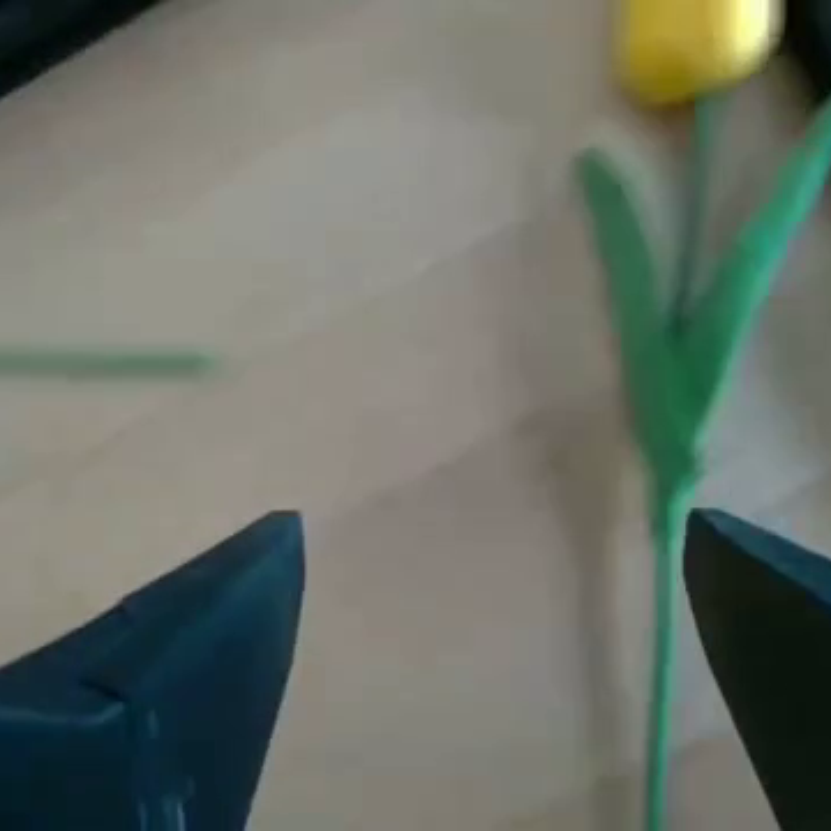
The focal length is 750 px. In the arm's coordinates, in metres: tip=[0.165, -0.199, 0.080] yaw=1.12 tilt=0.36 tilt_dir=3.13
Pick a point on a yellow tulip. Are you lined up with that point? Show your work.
Yellow tulip: pixel (693, 42)
Where the gripper would land: (527, 467)
Error right in the picture ~ 0.040 m
Error up in the picture ~ 0.107 m
Picture right, in the arm's axes = (cos(yaw), sin(yaw)) = (cos(1.12), sin(1.12)) = (0.436, 0.900)
Picture up, in the arm's axes = (-sin(yaw), cos(yaw)) = (-0.900, 0.436)
Move = error right * picture right + error up * picture up = 0.040 * (0.436, 0.900) + 0.107 * (-0.900, 0.436) = (-0.079, 0.083) m
Target = tip + move = (0.165, -0.199) + (-0.079, 0.083) = (0.086, -0.116) m
Length of the move = sqrt((-0.079)**2 + 0.083**2) = 0.115 m
Lined up (within 0.02 m)? 0.115 >= 0.02, so no
